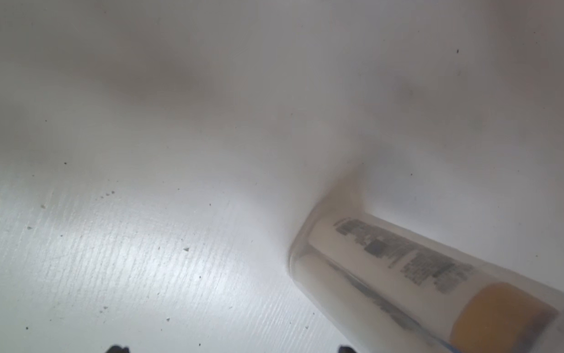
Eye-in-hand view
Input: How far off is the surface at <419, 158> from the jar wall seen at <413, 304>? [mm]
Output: 140 millimeters.
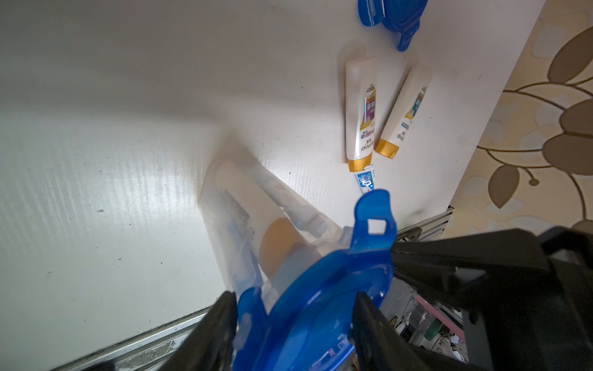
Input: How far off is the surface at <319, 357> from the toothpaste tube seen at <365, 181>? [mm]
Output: 239 millimeters.
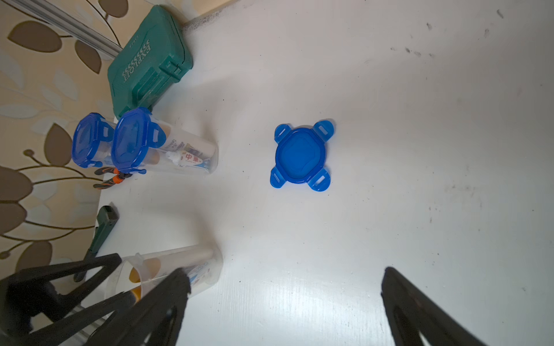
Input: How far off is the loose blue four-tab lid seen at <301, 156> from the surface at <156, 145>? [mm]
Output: 212 millimeters.
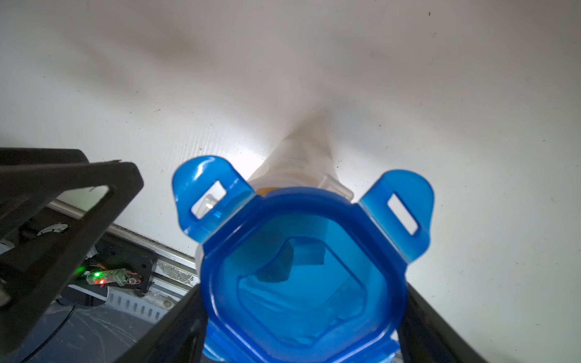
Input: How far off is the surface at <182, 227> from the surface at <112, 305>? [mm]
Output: 317 millimeters.
